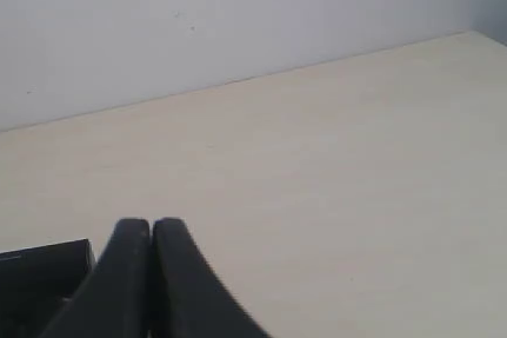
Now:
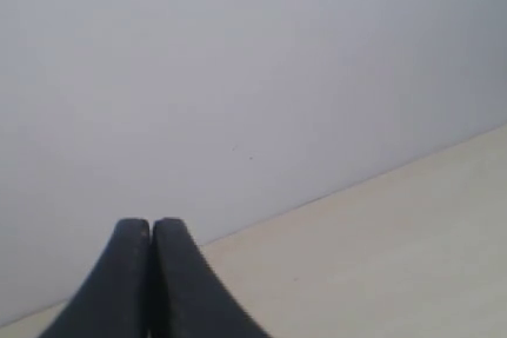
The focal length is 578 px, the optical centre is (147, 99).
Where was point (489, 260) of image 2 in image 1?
[392, 155]
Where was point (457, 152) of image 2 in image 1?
[384, 55]
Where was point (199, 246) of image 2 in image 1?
[121, 104]
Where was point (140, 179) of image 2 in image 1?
[73, 27]
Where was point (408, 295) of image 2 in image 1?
[312, 174]
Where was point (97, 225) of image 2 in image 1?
[21, 66]
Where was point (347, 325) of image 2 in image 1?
[250, 192]
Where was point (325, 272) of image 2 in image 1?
[238, 144]
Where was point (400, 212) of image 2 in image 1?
[320, 101]
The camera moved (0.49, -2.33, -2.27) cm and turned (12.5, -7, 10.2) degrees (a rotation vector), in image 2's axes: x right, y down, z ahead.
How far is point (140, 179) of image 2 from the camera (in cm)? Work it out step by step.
Match in image 1: (73, 27)
Lens distortion: small
With the camera's turn undone = (73, 27) rotated by (-12.5, 7, -10.2) degrees = (144, 161)
Shift in y = 161 - 179 = -18 px
Pixels from centre = 161 - 99 = 62 px
Depth = (focal length * move down - pixels from centre * move ahead) / shift = (578 * (-2.33) - 62 * (-2.27)) / (-18) = (-1346.74 - (-140.74)) / (-18) = -1206 / (-18) = 67.0 cm
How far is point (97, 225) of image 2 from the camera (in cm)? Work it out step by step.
Match in image 1: (21, 66)
Lens distortion: small
With the camera's turn undone = (21, 66) rotated by (-12.5, 7, -10.2) degrees = (99, 209)
Shift in y = 209 - 225 = -16 px
Pixels from centre = 209 - 99 = 110 px
Depth = (focal length * move down - pixels from centre * move ahead) / shift = (578 * (-2.33) - 110 * (-2.27)) / (-16) = (-1346.74 - (-249.7)) / (-16) = -1097.04 / (-16) = 68.6 cm
